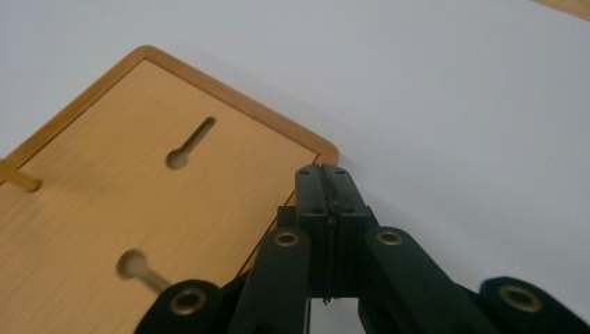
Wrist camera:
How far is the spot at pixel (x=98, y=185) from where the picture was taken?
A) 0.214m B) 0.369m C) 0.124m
C
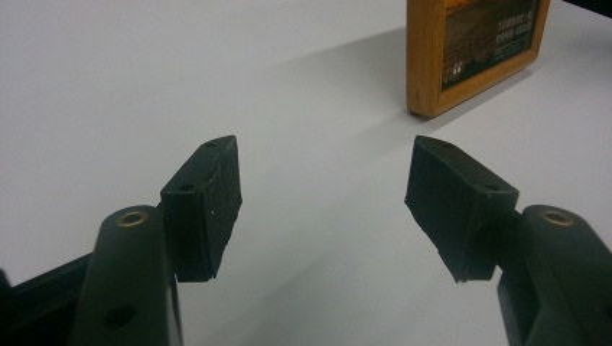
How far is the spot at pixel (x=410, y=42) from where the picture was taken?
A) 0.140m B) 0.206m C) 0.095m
B
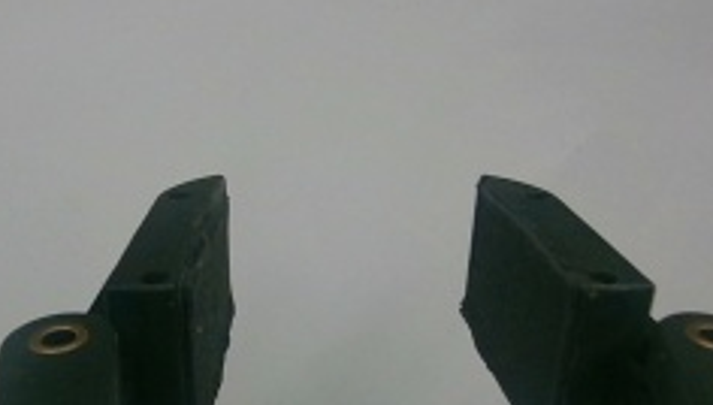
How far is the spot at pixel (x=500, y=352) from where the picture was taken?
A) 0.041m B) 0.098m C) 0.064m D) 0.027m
B
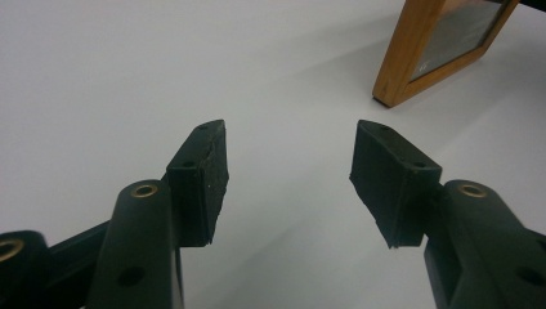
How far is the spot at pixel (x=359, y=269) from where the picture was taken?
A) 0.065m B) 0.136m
B
